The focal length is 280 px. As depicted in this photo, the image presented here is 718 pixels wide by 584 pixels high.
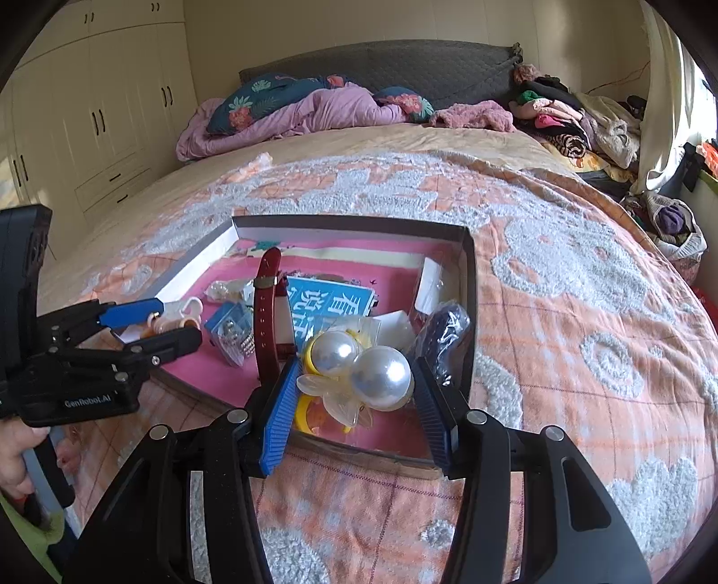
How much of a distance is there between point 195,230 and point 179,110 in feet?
8.52

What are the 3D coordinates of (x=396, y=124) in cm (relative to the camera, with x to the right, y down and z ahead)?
(20.2, -87.0, 120.2)

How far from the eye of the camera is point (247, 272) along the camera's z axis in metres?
0.29

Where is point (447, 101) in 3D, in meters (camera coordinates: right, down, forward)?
(0.593, -1.267, 1.406)

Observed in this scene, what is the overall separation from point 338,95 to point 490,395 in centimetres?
146.5

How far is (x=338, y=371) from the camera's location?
0.355 feet

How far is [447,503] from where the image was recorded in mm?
112

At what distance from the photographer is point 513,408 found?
0.476ft

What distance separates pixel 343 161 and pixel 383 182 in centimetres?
20.3

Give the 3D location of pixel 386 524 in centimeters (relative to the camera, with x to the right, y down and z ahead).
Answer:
(1.6, 12.3, 11.0)

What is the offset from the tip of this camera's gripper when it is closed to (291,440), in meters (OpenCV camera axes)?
(-0.039, 0.047, 0.012)

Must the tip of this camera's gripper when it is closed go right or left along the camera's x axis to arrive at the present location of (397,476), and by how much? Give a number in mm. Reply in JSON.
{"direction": "right", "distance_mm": 22}

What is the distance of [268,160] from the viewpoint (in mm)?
692

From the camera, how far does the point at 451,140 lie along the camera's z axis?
2.635 ft

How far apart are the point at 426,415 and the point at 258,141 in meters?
1.57

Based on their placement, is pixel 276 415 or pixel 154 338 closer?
pixel 276 415

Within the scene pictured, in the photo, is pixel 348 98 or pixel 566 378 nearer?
pixel 566 378

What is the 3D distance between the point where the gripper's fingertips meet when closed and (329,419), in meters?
0.05

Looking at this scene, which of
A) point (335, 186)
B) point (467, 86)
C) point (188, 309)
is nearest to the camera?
point (188, 309)

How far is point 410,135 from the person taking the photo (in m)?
0.91

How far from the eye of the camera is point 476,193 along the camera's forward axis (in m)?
0.42

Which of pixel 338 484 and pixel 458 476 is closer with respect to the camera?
pixel 458 476

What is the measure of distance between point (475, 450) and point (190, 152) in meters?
1.81

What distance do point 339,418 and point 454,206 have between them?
357mm

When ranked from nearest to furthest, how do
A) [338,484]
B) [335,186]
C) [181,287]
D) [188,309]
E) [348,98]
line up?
[338,484] → [188,309] → [181,287] → [335,186] → [348,98]

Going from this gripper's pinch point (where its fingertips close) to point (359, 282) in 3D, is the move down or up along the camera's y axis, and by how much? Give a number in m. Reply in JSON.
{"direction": "up", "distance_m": 0.048}

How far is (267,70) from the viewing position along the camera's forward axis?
1.58 metres
